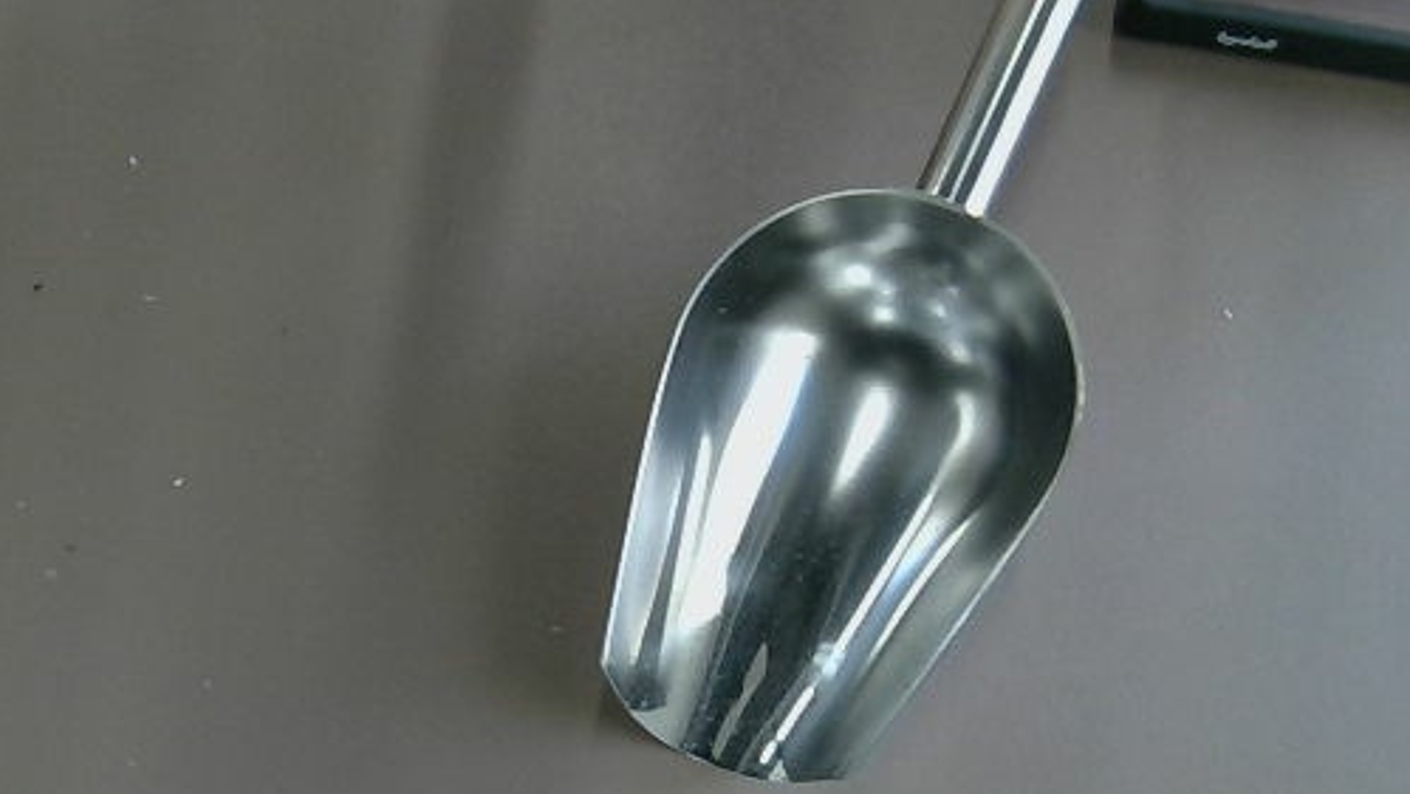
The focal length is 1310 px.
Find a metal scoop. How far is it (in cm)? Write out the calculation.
Location: (868, 385)
Opposite edges: (724, 256), (1079, 380)
Size in the image = √((1079 - 724)² + (380 - 256)²) = 376 px
True size ≈ 8.8 cm
Depth = focal length · true size / size in the image = 1310 · 8.8 / 376 = 30.7 cm
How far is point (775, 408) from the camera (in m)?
0.33
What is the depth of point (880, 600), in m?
0.32
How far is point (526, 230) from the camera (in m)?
0.36
